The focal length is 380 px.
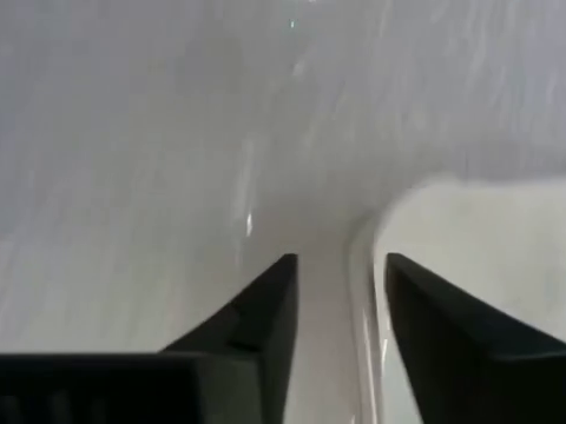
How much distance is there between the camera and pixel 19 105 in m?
0.193

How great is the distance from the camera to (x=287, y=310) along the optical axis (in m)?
0.077

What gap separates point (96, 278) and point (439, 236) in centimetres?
16.9

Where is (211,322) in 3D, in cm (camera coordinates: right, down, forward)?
(-1.2, 1.9, 6.7)

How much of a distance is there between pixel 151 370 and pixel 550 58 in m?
0.237

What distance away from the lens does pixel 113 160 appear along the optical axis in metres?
0.192

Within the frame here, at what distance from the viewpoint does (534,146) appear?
0.616ft

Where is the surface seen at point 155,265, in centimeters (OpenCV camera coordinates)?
(-6.1, 2.6, 19.0)

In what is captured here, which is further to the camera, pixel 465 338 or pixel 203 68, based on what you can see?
pixel 203 68

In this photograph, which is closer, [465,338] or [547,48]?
[465,338]

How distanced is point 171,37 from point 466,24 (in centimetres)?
15.0

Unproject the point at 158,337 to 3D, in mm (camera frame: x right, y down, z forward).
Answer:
(-59, 60, 188)

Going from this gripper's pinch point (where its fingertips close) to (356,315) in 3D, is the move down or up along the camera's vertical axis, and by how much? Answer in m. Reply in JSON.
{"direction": "down", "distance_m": 0.032}

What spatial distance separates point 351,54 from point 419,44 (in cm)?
3.6

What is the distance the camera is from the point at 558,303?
185 mm

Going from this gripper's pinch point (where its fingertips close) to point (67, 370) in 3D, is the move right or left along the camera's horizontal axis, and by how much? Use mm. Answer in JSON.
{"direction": "left", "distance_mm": 39}

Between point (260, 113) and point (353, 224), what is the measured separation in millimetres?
72

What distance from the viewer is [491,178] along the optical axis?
0.188 meters

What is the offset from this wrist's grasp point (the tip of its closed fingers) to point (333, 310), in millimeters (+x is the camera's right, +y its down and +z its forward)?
(5, 30, 79)

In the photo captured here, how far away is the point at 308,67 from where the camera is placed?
191 mm

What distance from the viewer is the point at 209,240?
189 mm

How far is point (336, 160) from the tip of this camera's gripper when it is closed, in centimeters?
9.3

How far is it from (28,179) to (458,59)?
221mm

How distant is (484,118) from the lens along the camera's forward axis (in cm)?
18.9
